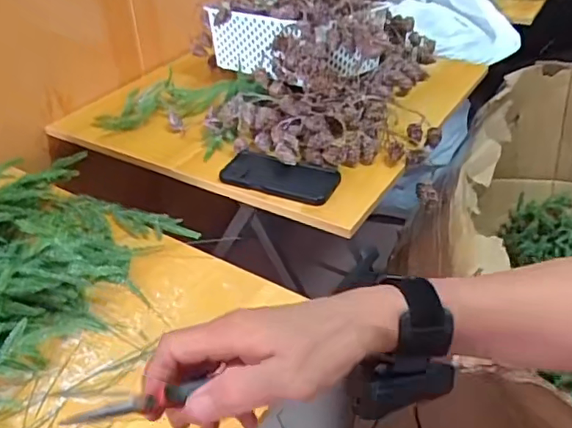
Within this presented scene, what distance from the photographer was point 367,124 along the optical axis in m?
0.855

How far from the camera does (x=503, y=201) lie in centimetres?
130.1

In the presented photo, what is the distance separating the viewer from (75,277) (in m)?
0.595

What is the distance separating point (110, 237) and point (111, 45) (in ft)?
1.827

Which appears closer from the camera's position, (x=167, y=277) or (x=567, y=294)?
(x=567, y=294)

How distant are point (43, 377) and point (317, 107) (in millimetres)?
528

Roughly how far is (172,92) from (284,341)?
728 millimetres

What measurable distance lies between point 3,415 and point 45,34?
81.9 centimetres

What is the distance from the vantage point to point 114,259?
0.649 meters

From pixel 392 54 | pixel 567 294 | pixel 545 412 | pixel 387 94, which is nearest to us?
pixel 567 294

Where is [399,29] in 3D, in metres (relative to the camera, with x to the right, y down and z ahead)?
(0.201, -0.329, 1.019)

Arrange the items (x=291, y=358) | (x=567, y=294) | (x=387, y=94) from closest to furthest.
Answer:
(x=291, y=358), (x=567, y=294), (x=387, y=94)

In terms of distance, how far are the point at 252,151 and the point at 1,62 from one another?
2.113 ft

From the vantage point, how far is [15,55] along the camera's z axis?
3.672 feet

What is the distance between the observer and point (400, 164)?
0.825 m

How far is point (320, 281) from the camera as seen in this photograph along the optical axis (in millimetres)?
1330

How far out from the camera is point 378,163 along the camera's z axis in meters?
0.841

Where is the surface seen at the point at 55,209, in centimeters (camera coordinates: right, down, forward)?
(-31.1, -0.5, 74.6)

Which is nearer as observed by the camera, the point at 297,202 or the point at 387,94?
the point at 297,202

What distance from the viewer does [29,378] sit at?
54.1 cm

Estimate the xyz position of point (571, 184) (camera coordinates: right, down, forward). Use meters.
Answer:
(0.627, -0.065, 1.275)

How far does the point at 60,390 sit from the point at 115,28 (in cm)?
76.2
